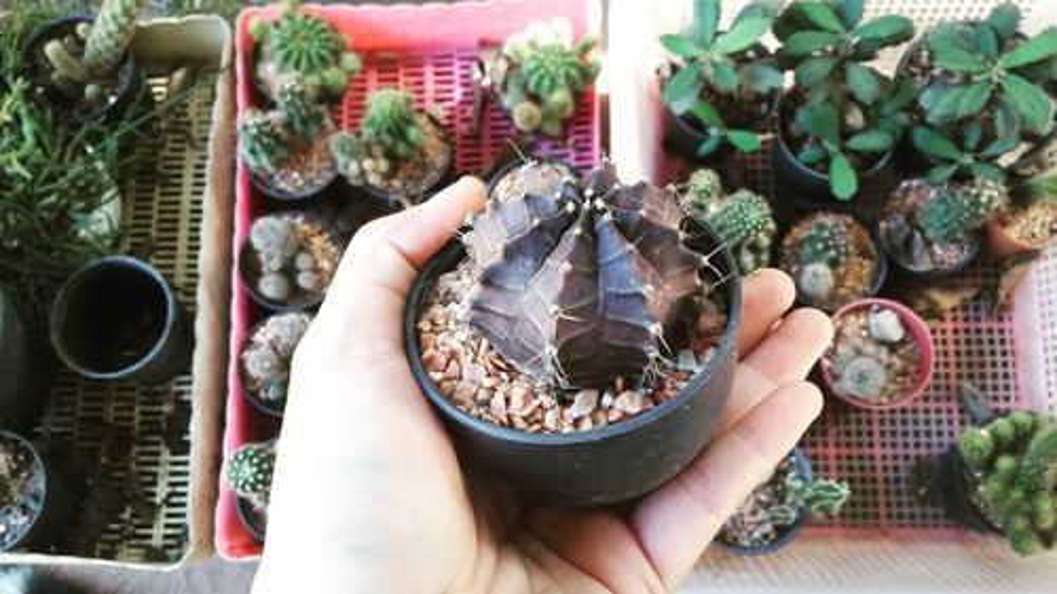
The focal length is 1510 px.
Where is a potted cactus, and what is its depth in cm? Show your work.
Location: (578, 337)
Opposite edges: (548, 497), (607, 163)
Size in the image = √((607 - 548)² + (497 - 163)²) = 339 px
True size ≈ 8.8 cm
Depth = focal length × true size / size in the image = 1510 × 8.8 / 339 = 39.2 cm
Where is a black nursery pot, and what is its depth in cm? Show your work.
Location: (595, 449)
Opposite edges: (425, 394), (717, 419)
Size in the image = √((717 - 425)² + (419 - 394)²) = 293 px
True size ≈ 7.7 cm
Depth = focal length × true size / size in the image = 1510 × 7.7 / 293 = 39.7 cm
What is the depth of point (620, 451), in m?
0.394
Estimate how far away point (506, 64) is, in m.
0.582
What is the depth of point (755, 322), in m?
0.478
